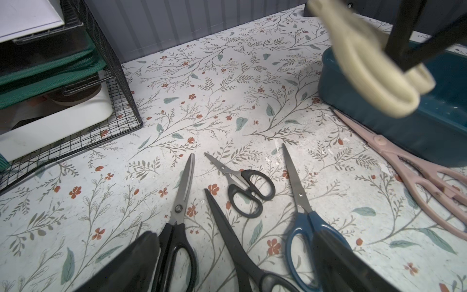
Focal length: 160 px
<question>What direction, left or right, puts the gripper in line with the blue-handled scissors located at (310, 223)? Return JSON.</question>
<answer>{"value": "right"}</answer>
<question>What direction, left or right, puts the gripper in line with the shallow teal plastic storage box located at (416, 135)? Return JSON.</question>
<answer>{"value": "right"}</answer>
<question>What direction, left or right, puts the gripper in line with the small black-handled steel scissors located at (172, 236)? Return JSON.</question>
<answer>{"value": "left"}</answer>
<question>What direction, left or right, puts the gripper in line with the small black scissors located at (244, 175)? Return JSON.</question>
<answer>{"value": "right"}</answer>
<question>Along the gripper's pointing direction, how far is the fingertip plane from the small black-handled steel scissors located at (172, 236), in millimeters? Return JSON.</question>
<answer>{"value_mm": 59}</answer>
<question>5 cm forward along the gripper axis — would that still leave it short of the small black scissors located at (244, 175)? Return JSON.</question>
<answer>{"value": true}</answer>
